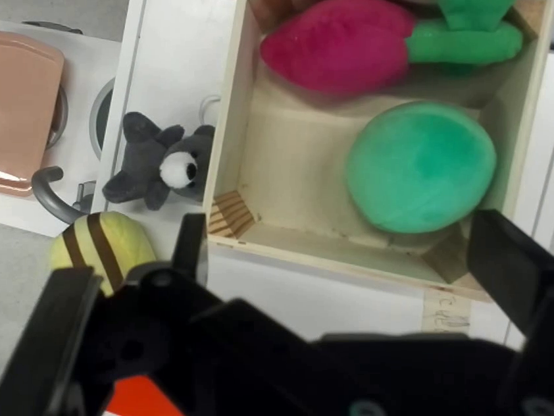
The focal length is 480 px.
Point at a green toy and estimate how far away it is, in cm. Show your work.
Location: (422, 156)
Endpoints: (353, 200), (486, 133)
Apparent size = √((486 - 353)² + (200 - 133)²) = 149 px
Actual size ≈ 6.3 cm
Distance from the camera = focal length · actual size / apparent size = 480 · 6.3 / 149 = 20.3 cm
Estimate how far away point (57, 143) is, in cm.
68.6
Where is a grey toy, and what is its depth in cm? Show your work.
Location: (167, 158)
Endpoints: (150, 209), (164, 130)
Apparent size = √((164 - 150)² + (209 - 130)²) = 80 px
Actual size ≈ 4.3 cm
Distance from the camera = focal length · actual size / apparent size = 480 · 4.3 / 80 = 25.8 cm
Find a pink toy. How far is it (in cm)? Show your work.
Location: (334, 49)
Endpoints: (271, 32), (407, 53)
Apparent size = √((407 - 271)² + (53 - 32)²) = 138 px
Actual size ≈ 6.5 cm
Distance from the camera = focal length · actual size / apparent size = 480 · 6.5 / 138 = 22.6 cm
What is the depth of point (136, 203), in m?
0.287
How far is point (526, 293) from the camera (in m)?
0.130
